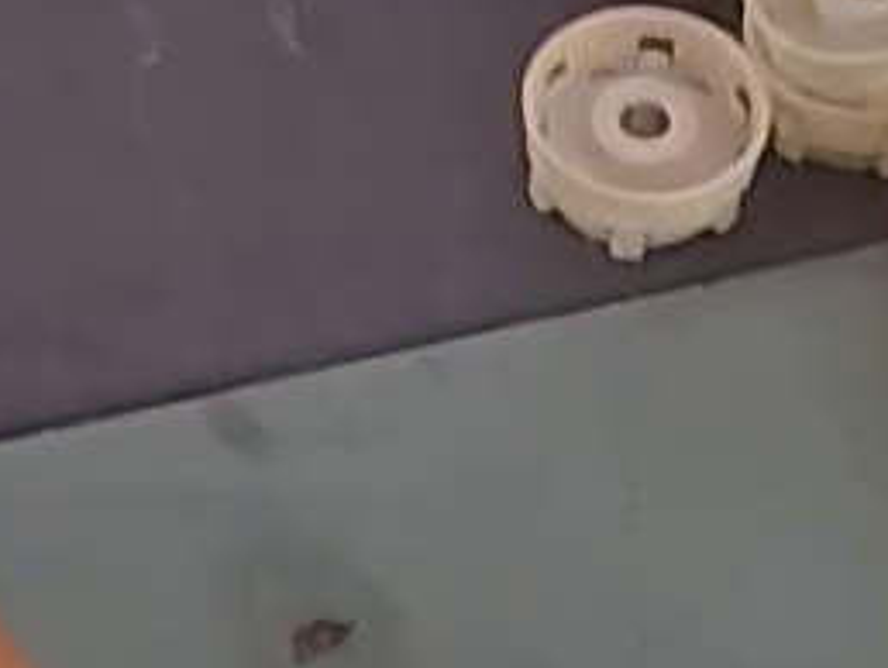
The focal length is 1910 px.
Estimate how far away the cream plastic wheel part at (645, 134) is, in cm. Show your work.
Opposite edges: (632, 5), (632, 262)
Actual size: about 7.3 cm
Apparent size = 262 - 5 = 257 px
Distance from the camera = focal length * actual size / apparent size = 1910 * 7.3 / 257 = 54.3 cm
